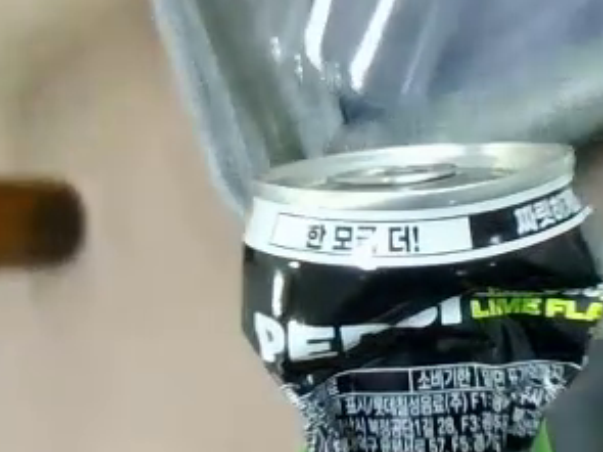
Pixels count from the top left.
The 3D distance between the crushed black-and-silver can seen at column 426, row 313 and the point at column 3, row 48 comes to 0.470m.
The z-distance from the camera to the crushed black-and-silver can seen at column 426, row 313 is 0.099m.
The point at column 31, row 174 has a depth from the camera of 0.471m.
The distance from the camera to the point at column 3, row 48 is 0.486m.
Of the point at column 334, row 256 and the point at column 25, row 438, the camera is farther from the point at column 25, row 438.
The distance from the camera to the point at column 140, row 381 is 0.430m.
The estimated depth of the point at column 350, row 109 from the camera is 0.362m.
